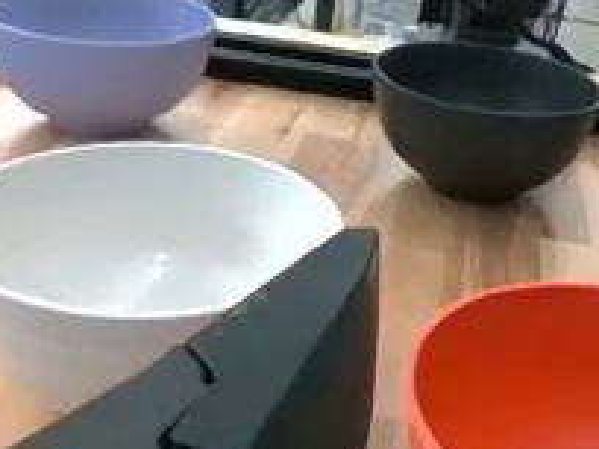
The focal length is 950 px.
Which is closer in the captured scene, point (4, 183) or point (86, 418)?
point (86, 418)

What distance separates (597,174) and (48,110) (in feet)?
1.232

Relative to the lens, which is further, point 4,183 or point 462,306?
point 4,183

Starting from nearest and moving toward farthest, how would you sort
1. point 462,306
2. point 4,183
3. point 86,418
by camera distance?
point 86,418
point 462,306
point 4,183

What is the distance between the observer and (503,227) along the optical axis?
0.576 meters

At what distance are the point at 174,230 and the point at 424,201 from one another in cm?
18.6

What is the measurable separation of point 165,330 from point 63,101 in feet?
1.092

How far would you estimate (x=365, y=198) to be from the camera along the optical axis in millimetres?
603

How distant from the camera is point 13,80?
62.9 cm

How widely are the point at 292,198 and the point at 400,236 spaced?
0.451ft

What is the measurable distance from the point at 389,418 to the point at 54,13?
426 mm

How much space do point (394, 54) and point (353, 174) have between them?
8.7 centimetres

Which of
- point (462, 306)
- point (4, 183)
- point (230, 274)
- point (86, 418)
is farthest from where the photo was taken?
point (230, 274)

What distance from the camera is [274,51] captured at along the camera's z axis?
820 mm

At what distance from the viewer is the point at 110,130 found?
65.0 centimetres

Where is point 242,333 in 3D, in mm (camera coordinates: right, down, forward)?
(-4, 9, 82)

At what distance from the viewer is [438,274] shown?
52.1 cm

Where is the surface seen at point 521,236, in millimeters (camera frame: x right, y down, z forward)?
(135, 8, 569)

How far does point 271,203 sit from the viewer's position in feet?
1.473

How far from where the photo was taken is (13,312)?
1.096ft

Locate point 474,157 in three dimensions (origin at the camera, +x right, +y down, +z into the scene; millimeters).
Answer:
(105, -40, 559)

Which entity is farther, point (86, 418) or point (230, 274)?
point (230, 274)

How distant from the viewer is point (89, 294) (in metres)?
0.465
